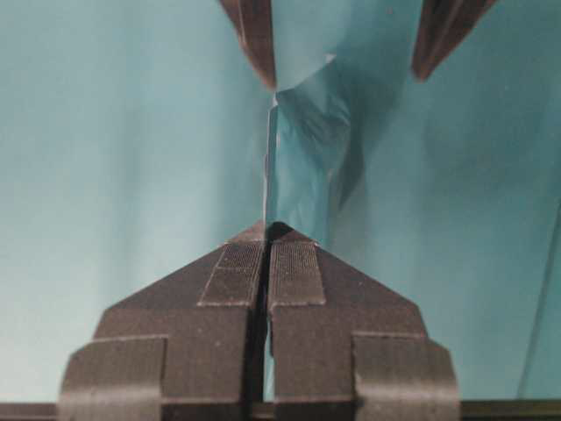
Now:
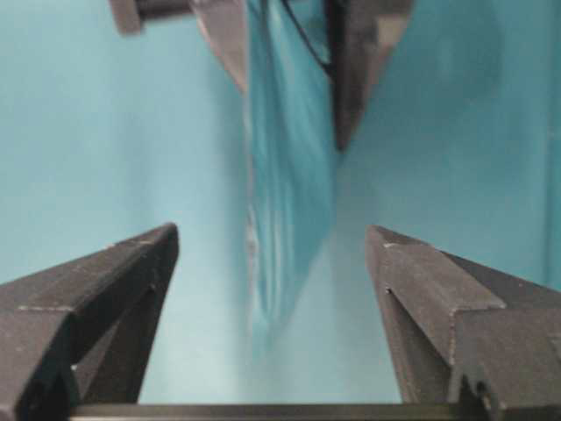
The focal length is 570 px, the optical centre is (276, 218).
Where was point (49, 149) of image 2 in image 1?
[20, 157]
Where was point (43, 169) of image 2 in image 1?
[11, 177]
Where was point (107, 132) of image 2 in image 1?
[84, 147]
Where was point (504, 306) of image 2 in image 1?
on the gripper
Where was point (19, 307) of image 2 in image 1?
on the gripper
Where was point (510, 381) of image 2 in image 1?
on the gripper
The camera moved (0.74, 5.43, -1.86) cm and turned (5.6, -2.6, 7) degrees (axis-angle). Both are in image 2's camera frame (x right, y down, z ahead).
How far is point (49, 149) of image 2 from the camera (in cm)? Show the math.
Match in image 1: (20, 157)
Lens distortion: small
Corrected for the turn = (20, 157) rotated by (-5.6, 2.6, -7) degrees = (49, 243)
Shift in y = 243 - 149 = 94 px
Pixels from centre = 243 - 218 = 25 px
Depth = (focal length * move down - pixels from centre * move ahead) / shift = (570 * 5.43 - 25 * (-1.86)) / 94 = (3095.1 - (-46.5)) / 94 = 3141.6 / 94 = 33.4 cm
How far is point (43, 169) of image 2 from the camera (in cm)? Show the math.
Match in image 1: (11, 177)
Lens distortion: small
Corrected for the turn = (11, 177) rotated by (-5.6, 2.6, -7) degrees = (42, 263)
Shift in y = 263 - 169 = 94 px
Pixels from centre = 263 - 218 = 45 px
Depth = (focal length * move down - pixels from centre * move ahead) / shift = (570 * 5.43 - 45 * (-1.86)) / 94 = (3095.1 - (-83.7)) / 94 = 3178.8 / 94 = 33.8 cm
